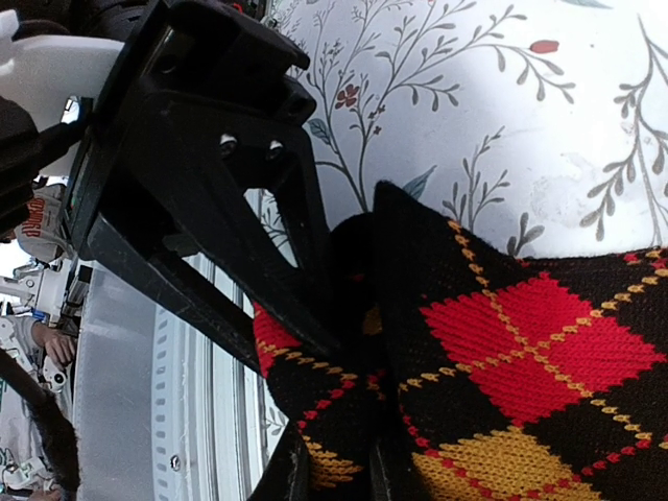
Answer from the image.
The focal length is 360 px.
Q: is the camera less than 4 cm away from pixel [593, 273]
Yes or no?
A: No.
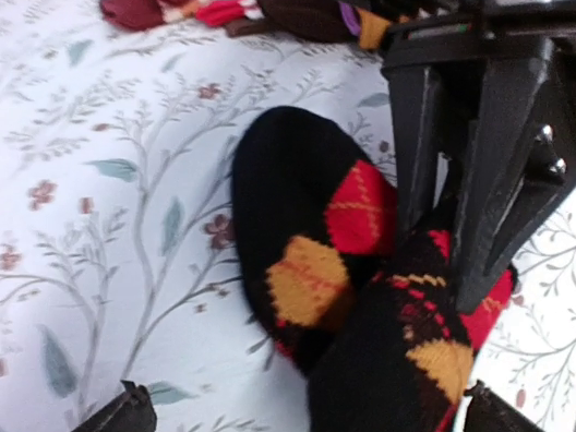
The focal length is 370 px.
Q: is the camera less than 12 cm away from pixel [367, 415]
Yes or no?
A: Yes.
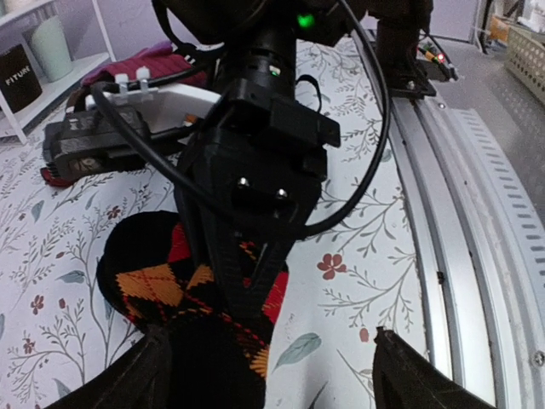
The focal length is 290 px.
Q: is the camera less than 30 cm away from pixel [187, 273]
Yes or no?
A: Yes.
